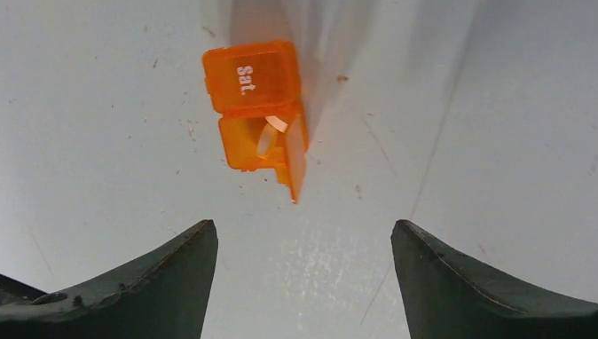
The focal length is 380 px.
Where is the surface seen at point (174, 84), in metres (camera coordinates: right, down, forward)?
(-0.067, -0.045, 0.207)

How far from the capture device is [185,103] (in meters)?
0.210

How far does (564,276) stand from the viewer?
7.37 inches

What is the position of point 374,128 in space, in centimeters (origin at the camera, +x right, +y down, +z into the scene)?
(3.7, -2.0, 18.6)

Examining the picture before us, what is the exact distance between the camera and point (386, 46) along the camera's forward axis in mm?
170

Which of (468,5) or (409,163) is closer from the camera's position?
(468,5)

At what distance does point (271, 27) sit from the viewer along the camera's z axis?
181 mm

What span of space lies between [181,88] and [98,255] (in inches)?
6.10

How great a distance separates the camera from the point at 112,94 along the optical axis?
0.221 meters

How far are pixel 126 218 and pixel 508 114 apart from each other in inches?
9.25

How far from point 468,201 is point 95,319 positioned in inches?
6.73

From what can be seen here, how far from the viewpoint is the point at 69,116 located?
236 mm

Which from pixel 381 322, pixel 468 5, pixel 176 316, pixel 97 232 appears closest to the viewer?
pixel 176 316

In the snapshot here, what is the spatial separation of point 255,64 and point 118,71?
0.095 m

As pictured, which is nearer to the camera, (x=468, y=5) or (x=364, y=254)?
(x=468, y=5)

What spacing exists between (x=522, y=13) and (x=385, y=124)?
0.070 metres

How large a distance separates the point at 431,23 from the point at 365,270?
0.442 ft

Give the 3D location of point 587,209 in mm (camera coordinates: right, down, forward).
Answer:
(134, 19, 172)

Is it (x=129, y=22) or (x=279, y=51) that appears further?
(x=129, y=22)

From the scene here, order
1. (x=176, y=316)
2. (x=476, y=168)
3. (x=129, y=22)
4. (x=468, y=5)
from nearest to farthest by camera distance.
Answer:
(x=176, y=316), (x=468, y=5), (x=476, y=168), (x=129, y=22)

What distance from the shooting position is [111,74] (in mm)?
216

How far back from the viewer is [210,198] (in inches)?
9.09

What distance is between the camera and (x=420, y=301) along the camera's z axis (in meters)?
0.112
